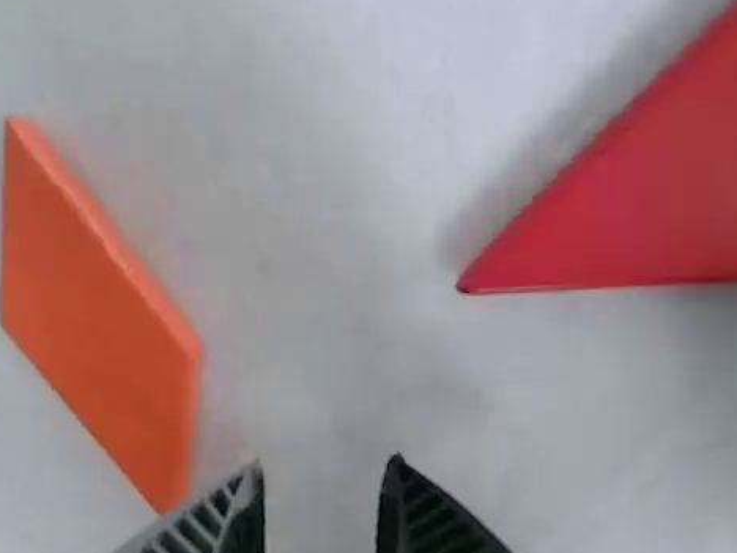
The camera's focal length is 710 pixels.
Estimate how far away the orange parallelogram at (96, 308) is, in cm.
13.6
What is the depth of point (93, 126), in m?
0.120
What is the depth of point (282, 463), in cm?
13.8
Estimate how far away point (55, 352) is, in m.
0.130
